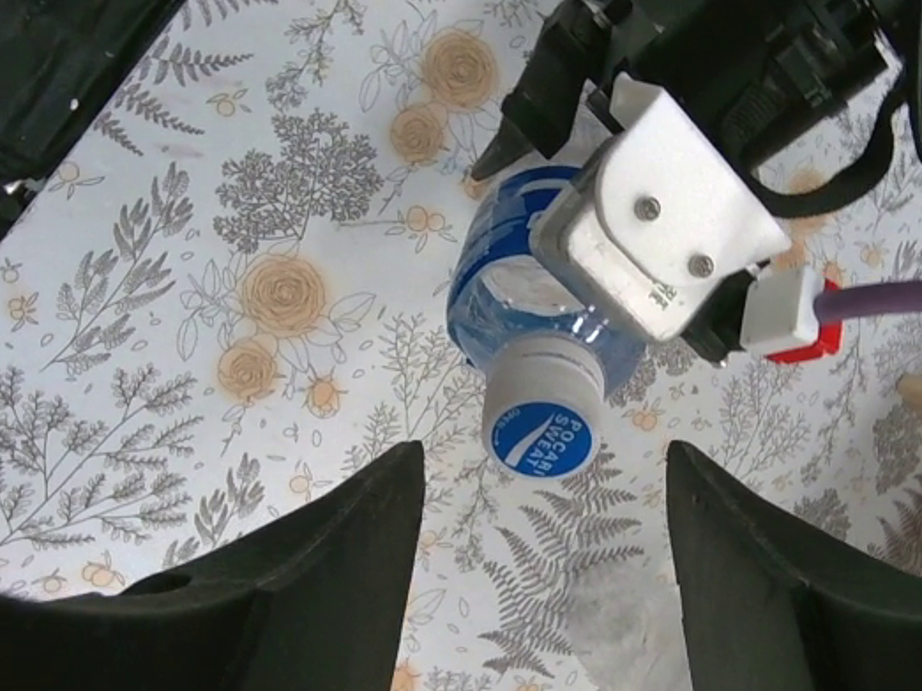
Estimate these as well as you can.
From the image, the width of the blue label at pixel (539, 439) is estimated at 2.5 centimetres.
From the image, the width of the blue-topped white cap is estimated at 2.8 centimetres.
